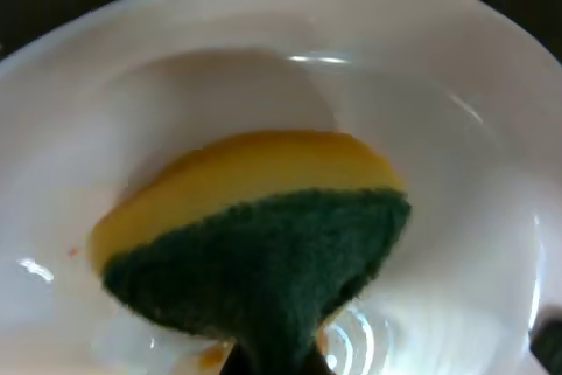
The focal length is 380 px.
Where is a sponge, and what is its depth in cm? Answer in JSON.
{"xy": [239, 250], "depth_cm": 7.6}
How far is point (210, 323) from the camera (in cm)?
8.2
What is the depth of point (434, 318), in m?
0.12
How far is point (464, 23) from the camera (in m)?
0.09
